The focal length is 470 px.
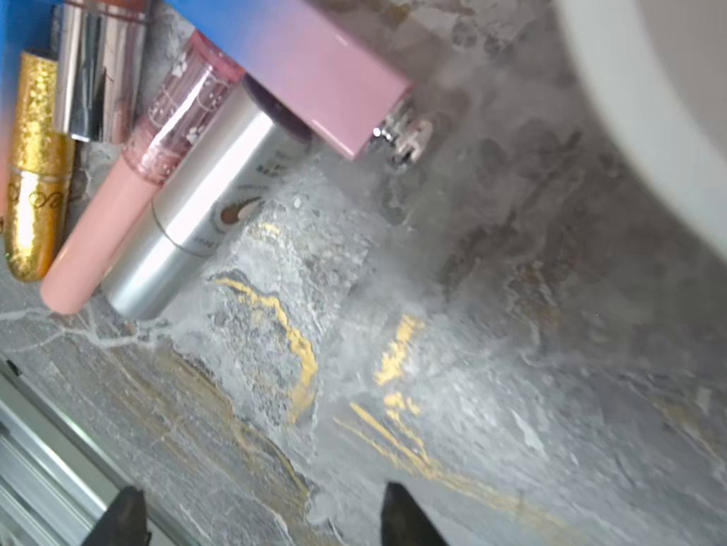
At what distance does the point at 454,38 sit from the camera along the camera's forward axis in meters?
0.114

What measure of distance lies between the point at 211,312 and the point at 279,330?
24mm

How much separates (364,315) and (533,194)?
53mm

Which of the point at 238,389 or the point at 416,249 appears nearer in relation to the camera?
the point at 416,249

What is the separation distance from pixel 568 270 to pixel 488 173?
2.9 centimetres

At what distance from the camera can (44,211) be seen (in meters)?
0.137

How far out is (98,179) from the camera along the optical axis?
147 mm

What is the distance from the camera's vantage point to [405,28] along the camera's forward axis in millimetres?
115

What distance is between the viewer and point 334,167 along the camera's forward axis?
129 millimetres

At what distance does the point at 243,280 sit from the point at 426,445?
0.072 meters

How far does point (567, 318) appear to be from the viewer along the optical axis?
13.0cm

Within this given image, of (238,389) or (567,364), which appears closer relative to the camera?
(567,364)

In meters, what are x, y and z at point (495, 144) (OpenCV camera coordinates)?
(0.030, -0.029, 0.120)

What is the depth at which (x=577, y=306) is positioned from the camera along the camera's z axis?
12.9 centimetres

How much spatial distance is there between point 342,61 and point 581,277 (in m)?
0.075

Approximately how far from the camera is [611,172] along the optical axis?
11.8 centimetres

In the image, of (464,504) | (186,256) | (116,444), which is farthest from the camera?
(116,444)

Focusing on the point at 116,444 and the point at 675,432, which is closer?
the point at 675,432

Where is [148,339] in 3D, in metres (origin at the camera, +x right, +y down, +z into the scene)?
(-0.078, 0.022, 0.161)

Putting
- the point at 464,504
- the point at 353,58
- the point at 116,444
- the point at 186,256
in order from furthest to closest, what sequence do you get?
the point at 116,444 > the point at 464,504 > the point at 186,256 > the point at 353,58

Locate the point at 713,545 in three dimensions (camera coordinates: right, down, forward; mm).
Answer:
(84, 62, 142)

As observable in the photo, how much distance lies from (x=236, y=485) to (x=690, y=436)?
13.5 centimetres

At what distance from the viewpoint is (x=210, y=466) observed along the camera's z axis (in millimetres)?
173
